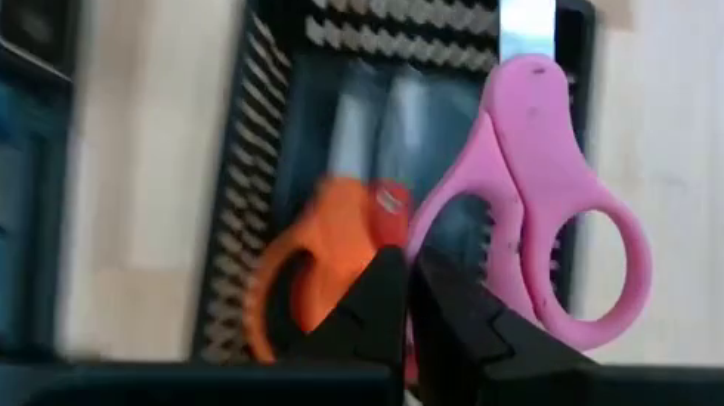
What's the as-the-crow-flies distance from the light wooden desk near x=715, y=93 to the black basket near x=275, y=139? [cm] 19.6
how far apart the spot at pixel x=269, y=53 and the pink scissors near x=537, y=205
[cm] 9.8
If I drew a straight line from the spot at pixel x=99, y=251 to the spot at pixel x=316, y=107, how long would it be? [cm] 9.8
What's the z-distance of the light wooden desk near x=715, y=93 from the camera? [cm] 21.3
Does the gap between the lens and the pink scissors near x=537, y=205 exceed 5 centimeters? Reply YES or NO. YES.
